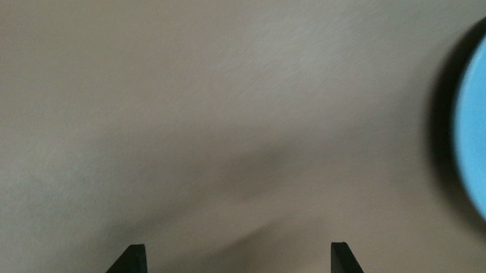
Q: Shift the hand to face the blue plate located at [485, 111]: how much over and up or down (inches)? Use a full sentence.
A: The alignment correction needed for the blue plate in the gripper's frame is 6.9 inches to the right and 2.7 inches up.
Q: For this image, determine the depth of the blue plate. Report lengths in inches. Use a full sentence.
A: The blue plate has a depth from the camera of 8.9 inches.
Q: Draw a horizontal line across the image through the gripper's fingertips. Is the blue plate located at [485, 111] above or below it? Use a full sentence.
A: The blue plate located at [485, 111] appears above the gripper's fingertips in the image.
